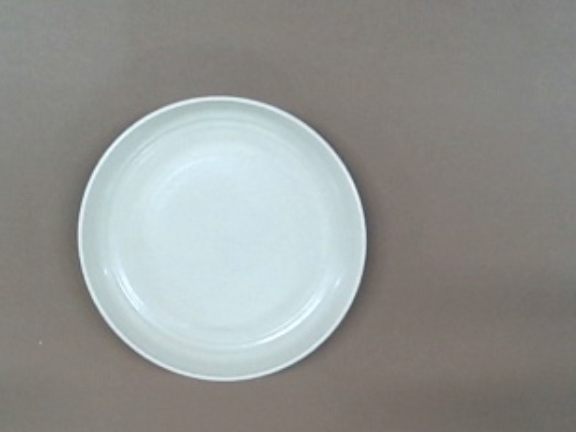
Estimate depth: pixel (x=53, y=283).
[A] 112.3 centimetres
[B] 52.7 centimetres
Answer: B
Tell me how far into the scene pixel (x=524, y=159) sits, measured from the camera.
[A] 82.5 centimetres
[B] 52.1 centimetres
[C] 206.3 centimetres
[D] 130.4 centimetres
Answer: B
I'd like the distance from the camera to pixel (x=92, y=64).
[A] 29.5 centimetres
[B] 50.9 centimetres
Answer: B
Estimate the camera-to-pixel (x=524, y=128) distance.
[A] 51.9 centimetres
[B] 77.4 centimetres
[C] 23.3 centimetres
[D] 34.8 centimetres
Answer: A
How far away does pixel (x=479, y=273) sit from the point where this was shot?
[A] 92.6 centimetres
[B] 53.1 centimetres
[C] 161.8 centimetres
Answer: B
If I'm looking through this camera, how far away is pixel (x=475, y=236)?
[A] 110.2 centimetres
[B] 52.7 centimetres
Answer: B
